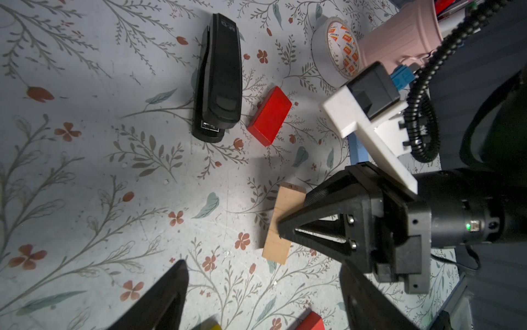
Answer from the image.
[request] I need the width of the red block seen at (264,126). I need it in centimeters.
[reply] 3.2cm
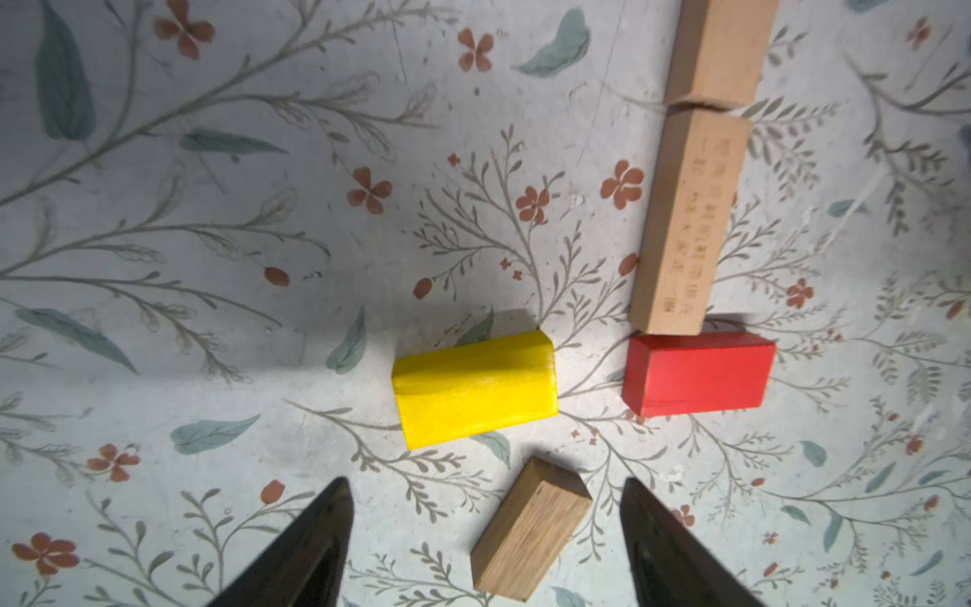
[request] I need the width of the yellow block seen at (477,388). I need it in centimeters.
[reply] 3.2cm
